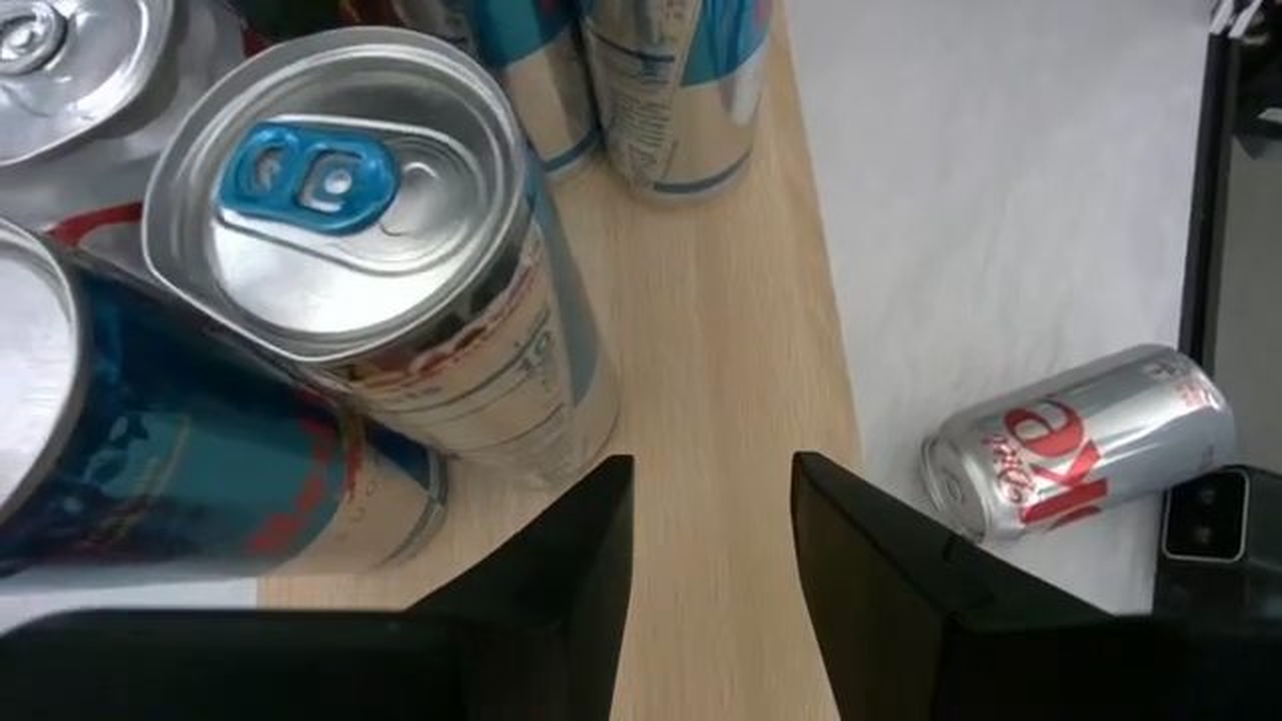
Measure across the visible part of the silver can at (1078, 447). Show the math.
Actual span ≈ 6.1 cm
Edge pixels: (1054, 378), (1100, 508)
Span in pixels = √((1100 - 1054)² + (508 - 378)²) = 138 px
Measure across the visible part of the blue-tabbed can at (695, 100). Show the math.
Actual span ≈ 4.7 cm
Edge pixels: (597, 100), (758, 100)
Span in pixels = 758 - 597 = 161 px
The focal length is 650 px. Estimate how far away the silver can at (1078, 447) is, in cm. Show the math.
Distance = focal length × actual span / span in pixels = 650 × 6.1 / 138 = 28.7 cm
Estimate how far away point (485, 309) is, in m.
0.088
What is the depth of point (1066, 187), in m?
0.383
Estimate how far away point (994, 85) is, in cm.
40.5
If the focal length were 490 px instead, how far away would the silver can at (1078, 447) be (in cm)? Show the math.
Distance = focal length × actual span / span in pixels = 490 × 6.1 / 138 = 21.7 cm
